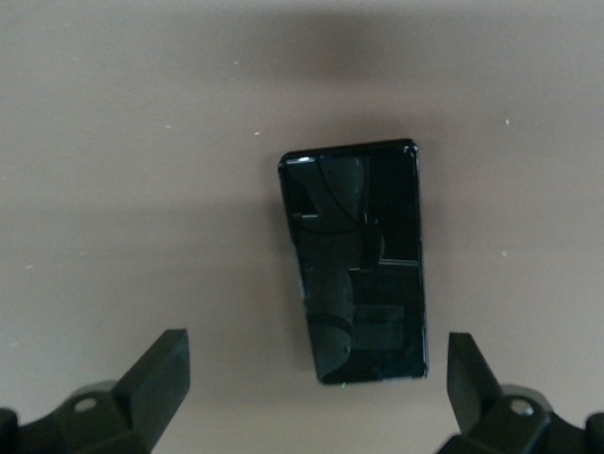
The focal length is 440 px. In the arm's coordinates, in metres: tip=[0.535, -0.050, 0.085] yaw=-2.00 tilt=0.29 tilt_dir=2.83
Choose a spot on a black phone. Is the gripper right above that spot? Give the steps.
Black phone: at (350, 196)
Going straight down, the gripper lands at: (324, 237)
Gap right in the image ≈ 0.013 m
Gap up in the image ≈ 0.024 m
Image right, in the arm's axes = (cos(yaw), sin(yaw)) = (cos(-2.00), sin(-2.00)) = (-0.416, -0.909)
Image up, in the arm's axes = (-sin(yaw), cos(yaw)) = (0.909, -0.416)
Move = gap right * image right + gap up * image up = 0.013 * (-0.416, -0.909) + 0.024 * (0.909, -0.416) = (0.016, -0.022) m
New position = tip + move = (0.535, -0.050) + (0.016, -0.022) = (0.551, -0.072) m
Length of the move = sqrt(0.016^2 + (-0.022)^2) = 0.027 m
Lined up (within 0.02 m)? 0.027 >= 0.02, so no
